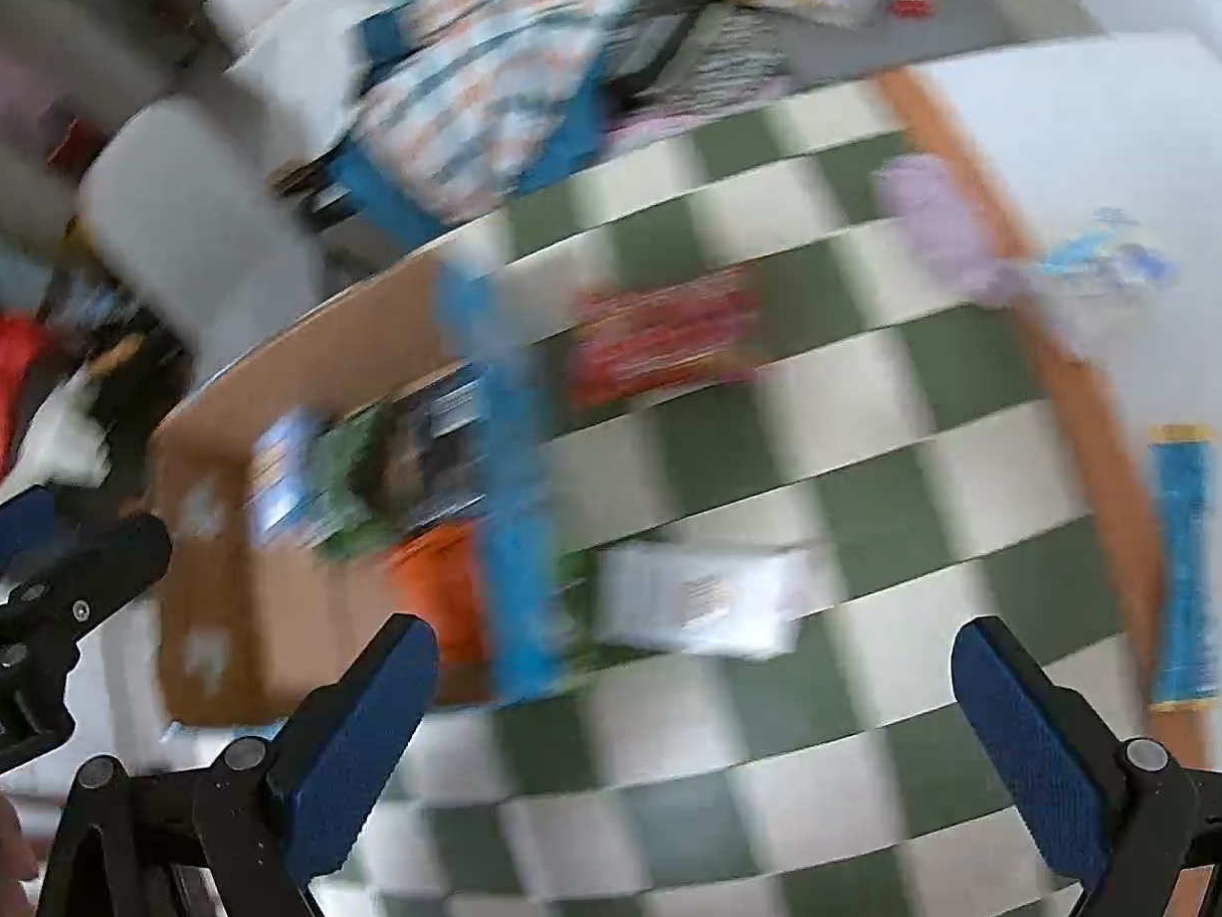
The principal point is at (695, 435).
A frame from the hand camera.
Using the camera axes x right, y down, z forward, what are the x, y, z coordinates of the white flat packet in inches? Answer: (0.1, 3.5, 13.8)
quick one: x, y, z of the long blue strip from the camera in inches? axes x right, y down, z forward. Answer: (-3.6, 0.8, 11.5)
